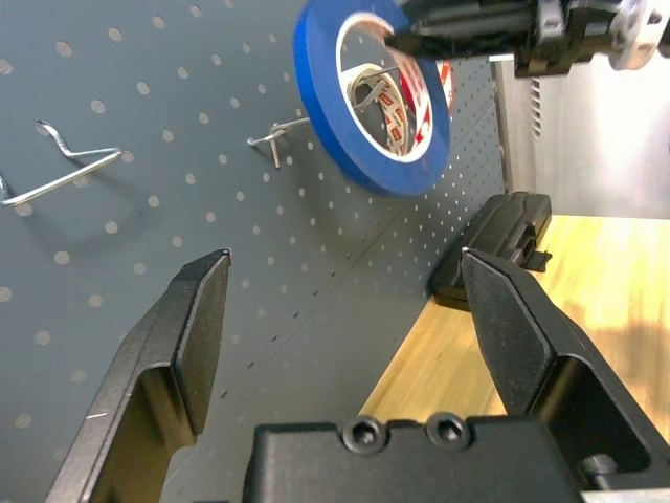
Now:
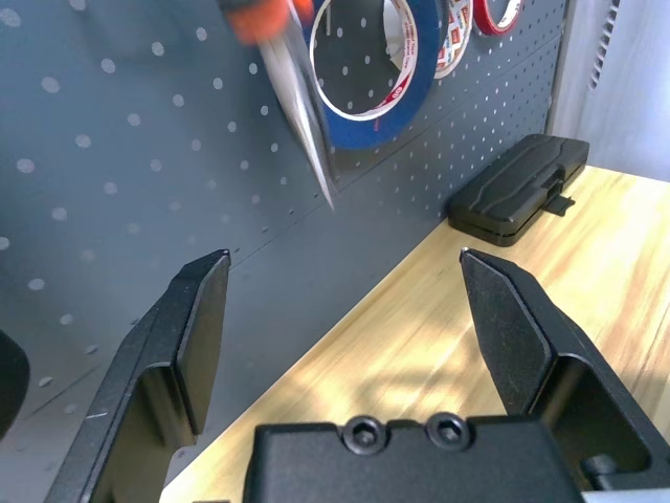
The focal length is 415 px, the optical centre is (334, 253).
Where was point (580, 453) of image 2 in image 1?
on the gripper
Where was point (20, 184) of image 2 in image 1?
out of view
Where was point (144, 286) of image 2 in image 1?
hidden
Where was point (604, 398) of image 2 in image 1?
on the gripper
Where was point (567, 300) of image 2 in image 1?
hidden
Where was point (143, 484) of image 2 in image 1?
on the gripper
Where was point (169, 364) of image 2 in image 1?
on the gripper
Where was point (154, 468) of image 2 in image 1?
on the gripper
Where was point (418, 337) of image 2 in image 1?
hidden
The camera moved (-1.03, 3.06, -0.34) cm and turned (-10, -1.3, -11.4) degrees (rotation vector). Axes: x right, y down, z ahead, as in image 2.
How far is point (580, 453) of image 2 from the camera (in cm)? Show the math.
Same point in image 1: it moves with the camera, so can't triangulate
Estimated depth ~ 8.1 cm
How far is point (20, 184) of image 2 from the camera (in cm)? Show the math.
Same point in image 1: out of view, so can't triangulate
Estimated depth ~ 17.7 cm
